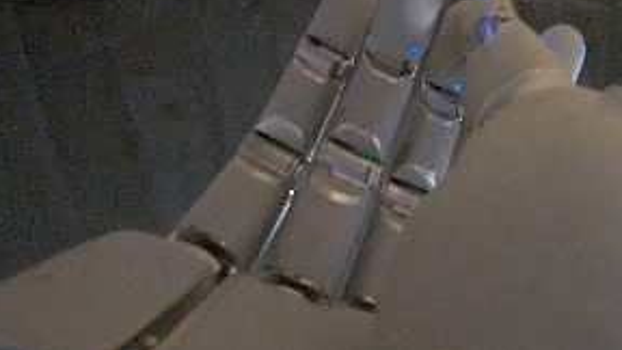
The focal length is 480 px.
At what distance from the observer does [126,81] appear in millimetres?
658

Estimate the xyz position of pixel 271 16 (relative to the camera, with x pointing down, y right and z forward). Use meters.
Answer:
(-0.184, -0.043, 0.636)

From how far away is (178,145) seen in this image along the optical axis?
0.69 metres

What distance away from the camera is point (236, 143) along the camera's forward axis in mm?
687

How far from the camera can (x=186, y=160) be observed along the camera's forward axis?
0.69 metres

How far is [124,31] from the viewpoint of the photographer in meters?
0.64

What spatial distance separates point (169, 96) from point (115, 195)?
148mm

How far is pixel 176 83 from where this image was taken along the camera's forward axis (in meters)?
0.66

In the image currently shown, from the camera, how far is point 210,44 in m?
0.65

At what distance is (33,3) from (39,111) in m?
0.12

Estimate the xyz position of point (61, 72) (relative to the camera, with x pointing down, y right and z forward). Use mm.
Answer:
(-111, -288, 654)

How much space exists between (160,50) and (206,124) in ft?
0.32

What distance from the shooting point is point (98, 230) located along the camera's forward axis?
722 mm

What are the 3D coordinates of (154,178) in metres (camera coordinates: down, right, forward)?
(0.006, -0.200, 0.700)

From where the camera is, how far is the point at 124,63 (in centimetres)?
65.2
